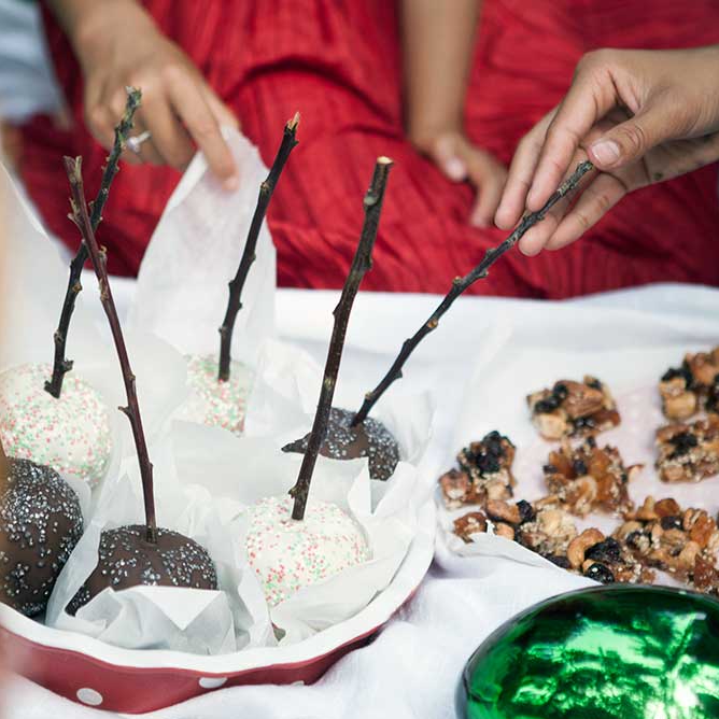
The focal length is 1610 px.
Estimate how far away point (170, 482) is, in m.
0.72
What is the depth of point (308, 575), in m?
0.69
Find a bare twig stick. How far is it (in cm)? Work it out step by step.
Position in the image: (121, 344)
Endpoints: (69, 157), (157, 535)
Size in the image = √((157 - 69)² + (535 - 157)²) = 388 px
Physical size ≈ 15.4 cm
Distance = focal length · physical size / size in the image = 1610 · 15.4 / 388 = 63.9 cm
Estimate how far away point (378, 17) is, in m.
1.12
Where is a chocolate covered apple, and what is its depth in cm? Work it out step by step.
Position in the image: (131, 540)
Endpoints: (76, 160), (153, 584)
Size in the image = √((153 - 76)² + (584 - 160)²) = 431 px
Physical size ≈ 18.0 cm
Distance = focal length · physical size / size in the image = 1610 · 18.0 / 431 = 67.2 cm
